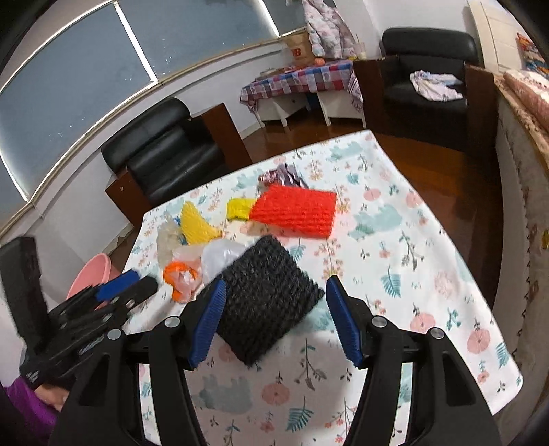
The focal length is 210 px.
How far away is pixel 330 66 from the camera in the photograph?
3.754 ft

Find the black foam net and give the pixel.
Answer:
(268, 298)

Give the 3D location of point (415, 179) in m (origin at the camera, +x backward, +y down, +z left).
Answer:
(-0.865, -0.230, -0.692)

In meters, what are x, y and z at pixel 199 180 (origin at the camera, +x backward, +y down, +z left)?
(-1.230, -0.283, 0.473)

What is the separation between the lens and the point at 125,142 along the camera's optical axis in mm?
1247

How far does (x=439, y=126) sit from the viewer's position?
0.829 metres

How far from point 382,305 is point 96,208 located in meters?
2.100

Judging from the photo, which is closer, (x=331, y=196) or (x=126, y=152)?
(x=331, y=196)

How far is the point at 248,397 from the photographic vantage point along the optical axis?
0.436ft

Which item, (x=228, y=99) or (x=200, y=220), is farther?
(x=228, y=99)

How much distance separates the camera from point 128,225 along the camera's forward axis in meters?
1.652

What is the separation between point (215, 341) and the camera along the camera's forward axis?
0.183 m

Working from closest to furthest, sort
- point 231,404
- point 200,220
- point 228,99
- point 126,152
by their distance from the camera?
point 231,404 < point 200,220 < point 126,152 < point 228,99

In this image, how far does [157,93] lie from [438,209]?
2130 millimetres

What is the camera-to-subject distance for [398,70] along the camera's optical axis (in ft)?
3.304

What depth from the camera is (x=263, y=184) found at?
34.8cm

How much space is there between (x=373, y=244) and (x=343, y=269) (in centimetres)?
4.1

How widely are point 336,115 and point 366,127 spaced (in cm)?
31.2
